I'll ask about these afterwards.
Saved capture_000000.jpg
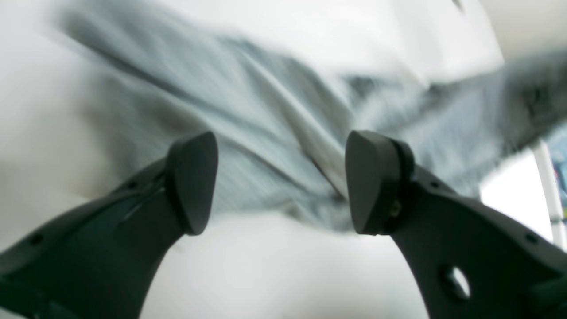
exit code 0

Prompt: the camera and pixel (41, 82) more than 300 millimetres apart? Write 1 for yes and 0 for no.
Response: 0

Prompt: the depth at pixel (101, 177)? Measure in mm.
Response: 153

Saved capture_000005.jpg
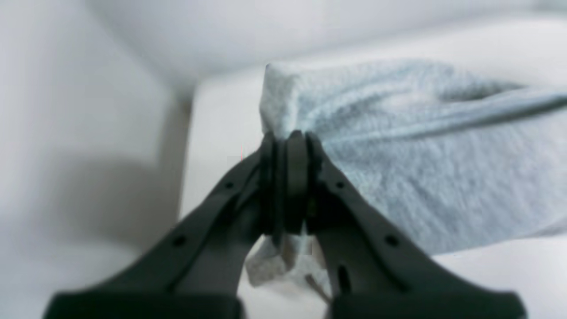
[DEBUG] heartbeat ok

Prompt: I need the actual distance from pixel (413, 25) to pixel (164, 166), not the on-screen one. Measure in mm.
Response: 686

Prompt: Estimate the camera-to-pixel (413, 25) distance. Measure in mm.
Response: 524

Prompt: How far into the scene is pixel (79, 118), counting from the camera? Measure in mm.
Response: 460

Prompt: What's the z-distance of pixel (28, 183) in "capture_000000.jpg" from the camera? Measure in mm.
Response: 135

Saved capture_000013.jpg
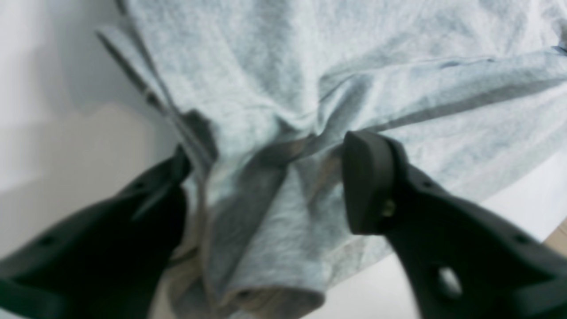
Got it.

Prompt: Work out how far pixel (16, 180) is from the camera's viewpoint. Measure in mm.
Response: 87

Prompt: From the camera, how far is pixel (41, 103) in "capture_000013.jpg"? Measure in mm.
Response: 86

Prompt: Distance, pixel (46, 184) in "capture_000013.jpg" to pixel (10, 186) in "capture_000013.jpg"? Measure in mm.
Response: 11

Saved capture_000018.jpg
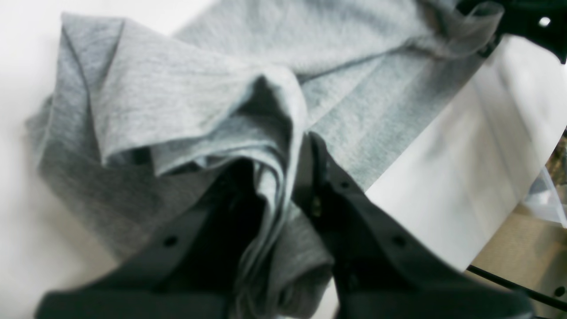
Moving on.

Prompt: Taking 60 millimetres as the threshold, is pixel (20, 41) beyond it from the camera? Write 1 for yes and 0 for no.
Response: 1

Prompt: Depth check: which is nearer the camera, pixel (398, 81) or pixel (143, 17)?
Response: pixel (143, 17)

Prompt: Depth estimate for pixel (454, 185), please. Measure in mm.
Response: 240

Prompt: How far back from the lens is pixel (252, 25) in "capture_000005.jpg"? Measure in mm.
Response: 522

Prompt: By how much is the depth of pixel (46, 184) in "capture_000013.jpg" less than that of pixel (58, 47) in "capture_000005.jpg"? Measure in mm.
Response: 342

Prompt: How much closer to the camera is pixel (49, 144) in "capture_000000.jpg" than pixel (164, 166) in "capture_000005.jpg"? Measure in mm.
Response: 493

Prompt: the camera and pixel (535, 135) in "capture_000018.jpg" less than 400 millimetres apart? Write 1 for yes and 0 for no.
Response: 1

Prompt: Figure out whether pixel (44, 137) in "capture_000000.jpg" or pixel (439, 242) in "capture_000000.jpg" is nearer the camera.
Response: pixel (439, 242) in "capture_000000.jpg"

